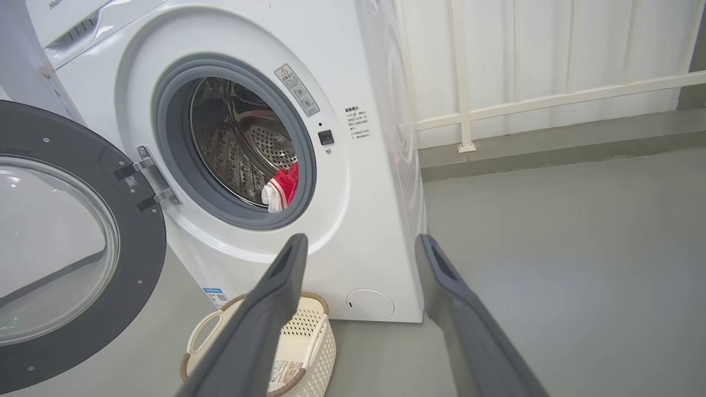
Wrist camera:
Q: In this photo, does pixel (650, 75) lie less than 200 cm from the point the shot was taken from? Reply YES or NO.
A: YES.
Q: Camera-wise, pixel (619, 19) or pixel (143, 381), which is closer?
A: Pixel (143, 381).
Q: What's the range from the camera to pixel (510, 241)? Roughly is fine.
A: About 75 cm.
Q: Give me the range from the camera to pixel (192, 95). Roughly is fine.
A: About 54 cm.
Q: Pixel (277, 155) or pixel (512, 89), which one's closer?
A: Pixel (277, 155).
